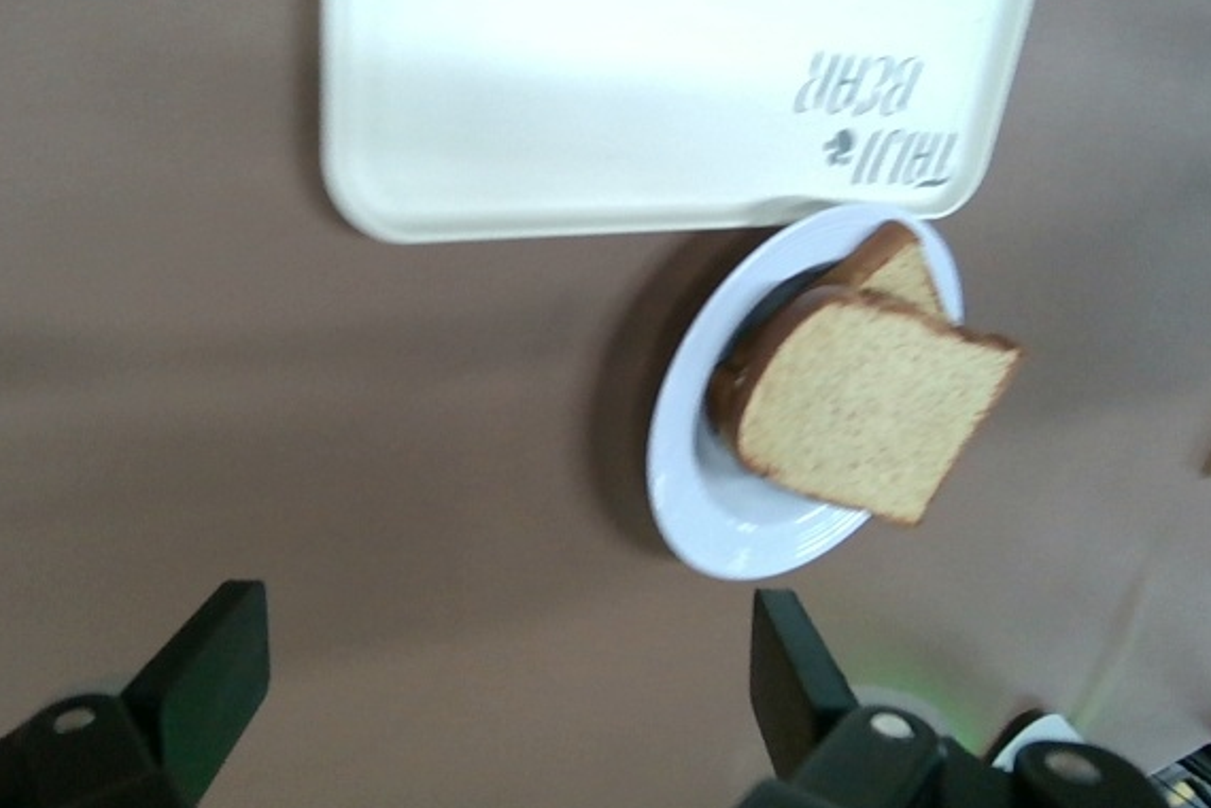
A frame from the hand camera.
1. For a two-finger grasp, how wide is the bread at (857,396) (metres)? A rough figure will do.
Somewhere near 0.14 m.
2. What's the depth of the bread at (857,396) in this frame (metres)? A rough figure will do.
That's 0.40 m.
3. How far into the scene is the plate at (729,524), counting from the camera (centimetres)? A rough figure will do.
45 cm or so.
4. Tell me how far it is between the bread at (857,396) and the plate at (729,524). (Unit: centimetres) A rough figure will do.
My estimate is 11 cm.
